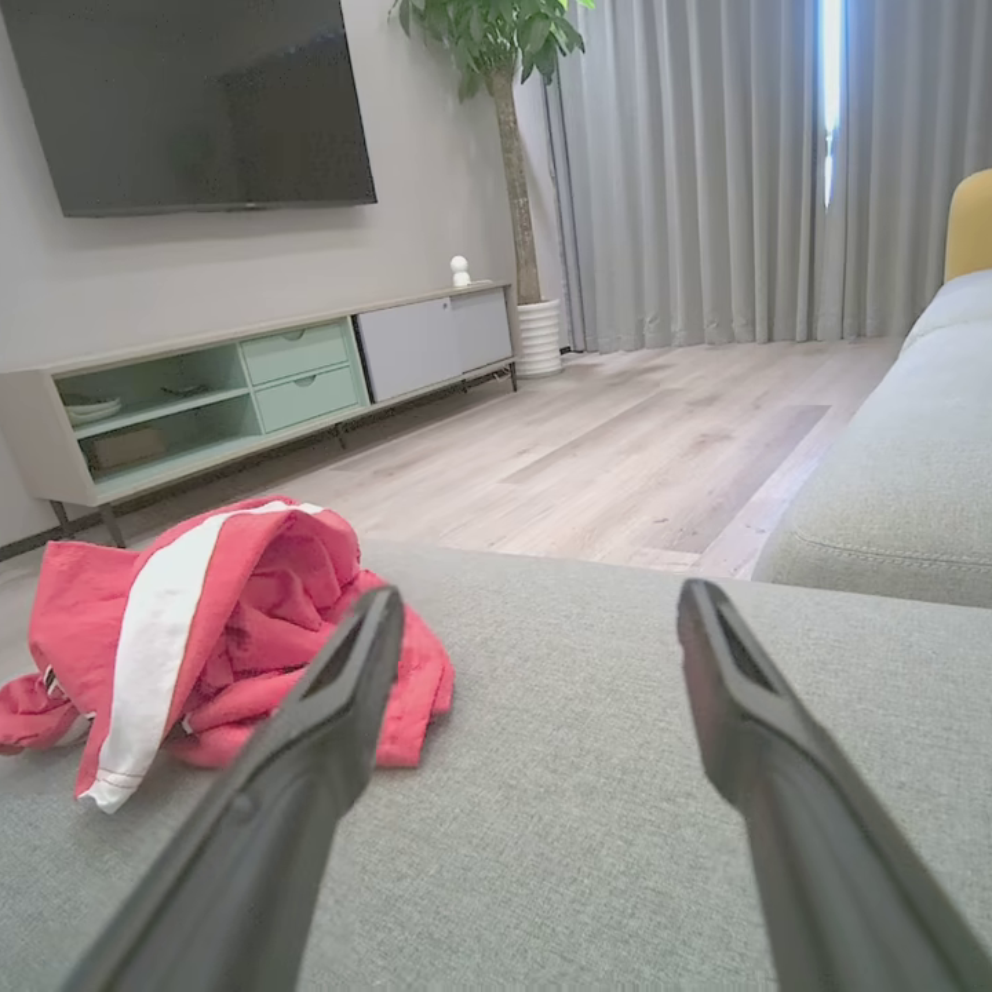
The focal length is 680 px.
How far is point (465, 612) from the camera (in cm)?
44.0
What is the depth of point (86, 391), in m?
1.94
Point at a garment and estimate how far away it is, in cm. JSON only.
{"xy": [178, 628], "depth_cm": 33.0}
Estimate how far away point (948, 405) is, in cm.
76.8
